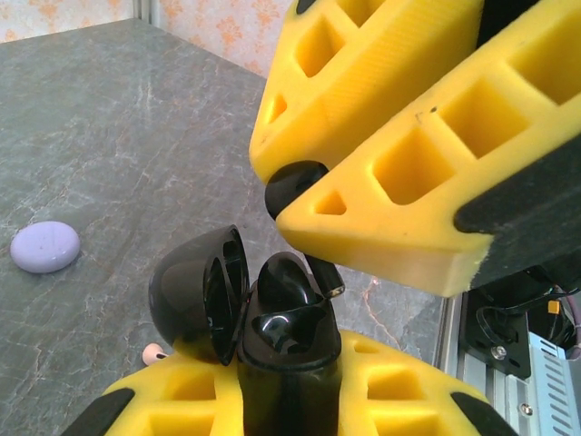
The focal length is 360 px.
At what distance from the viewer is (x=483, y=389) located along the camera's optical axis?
32.8 cm

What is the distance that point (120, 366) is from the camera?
0.261 metres

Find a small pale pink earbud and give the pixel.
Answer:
(152,352)

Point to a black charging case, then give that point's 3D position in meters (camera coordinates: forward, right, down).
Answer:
(289, 341), at (0.072, 0.001, 0.025)

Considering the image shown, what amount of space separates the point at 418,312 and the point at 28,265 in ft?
1.185

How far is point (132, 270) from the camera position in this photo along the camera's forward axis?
320mm

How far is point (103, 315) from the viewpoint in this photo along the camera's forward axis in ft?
0.933

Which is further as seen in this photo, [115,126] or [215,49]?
[215,49]

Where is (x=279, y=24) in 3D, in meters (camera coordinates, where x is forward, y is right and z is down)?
(0.664, -0.013, -0.363)

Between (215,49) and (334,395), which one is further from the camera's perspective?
(215,49)

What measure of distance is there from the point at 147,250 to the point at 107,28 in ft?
1.737

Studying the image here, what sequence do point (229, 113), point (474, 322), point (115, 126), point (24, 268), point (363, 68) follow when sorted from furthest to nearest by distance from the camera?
1. point (229, 113)
2. point (115, 126)
3. point (474, 322)
4. point (24, 268)
5. point (363, 68)

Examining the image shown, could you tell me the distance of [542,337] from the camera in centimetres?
39.7

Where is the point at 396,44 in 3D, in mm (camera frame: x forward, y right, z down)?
(70, 22, -34)

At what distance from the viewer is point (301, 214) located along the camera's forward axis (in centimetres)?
6.7

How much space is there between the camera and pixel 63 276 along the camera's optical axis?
29.8cm

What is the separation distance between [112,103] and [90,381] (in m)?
0.379

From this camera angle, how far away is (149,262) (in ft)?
1.083

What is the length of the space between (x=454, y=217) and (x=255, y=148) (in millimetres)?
45
